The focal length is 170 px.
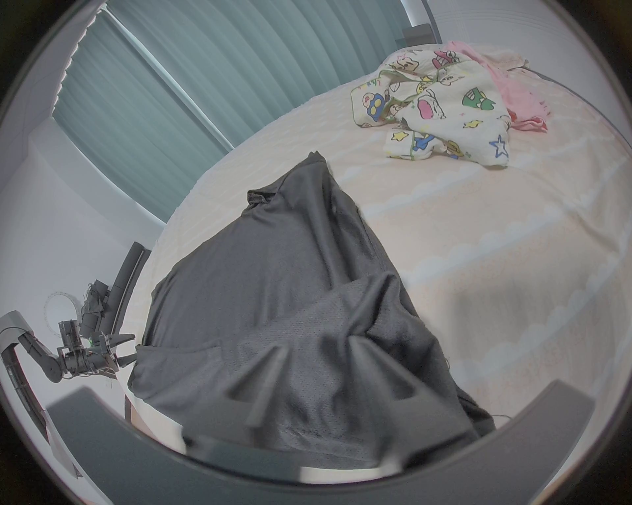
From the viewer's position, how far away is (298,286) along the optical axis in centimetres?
15.3

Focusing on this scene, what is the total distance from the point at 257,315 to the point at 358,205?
15.5 cm

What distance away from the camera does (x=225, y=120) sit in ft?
3.631

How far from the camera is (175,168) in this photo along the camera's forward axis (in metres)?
1.366

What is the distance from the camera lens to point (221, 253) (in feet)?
0.847

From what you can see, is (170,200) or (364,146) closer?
(364,146)

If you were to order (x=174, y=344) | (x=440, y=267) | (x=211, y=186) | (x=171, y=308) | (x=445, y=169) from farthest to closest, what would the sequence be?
(x=211, y=186)
(x=171, y=308)
(x=174, y=344)
(x=445, y=169)
(x=440, y=267)

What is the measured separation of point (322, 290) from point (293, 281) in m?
0.036

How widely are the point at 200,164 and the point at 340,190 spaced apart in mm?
1886

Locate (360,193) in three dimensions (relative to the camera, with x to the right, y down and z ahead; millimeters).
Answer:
(51, -68, 186)

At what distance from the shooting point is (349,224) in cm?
15.7

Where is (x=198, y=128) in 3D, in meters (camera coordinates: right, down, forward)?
(-1.035, -1.097, 1.103)

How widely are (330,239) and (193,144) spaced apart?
6.132 ft

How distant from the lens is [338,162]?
24.2 centimetres

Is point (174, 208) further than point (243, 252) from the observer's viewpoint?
Yes

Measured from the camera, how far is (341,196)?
16.8cm

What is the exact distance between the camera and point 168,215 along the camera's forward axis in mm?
1873

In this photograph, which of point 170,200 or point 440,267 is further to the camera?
point 170,200

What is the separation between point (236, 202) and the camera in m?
0.360

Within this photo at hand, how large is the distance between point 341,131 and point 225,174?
532 mm

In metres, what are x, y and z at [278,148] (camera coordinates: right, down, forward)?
(-0.110, -0.302, 0.444)

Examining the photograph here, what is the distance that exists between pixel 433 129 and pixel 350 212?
14.8 cm

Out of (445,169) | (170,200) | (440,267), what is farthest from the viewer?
(170,200)
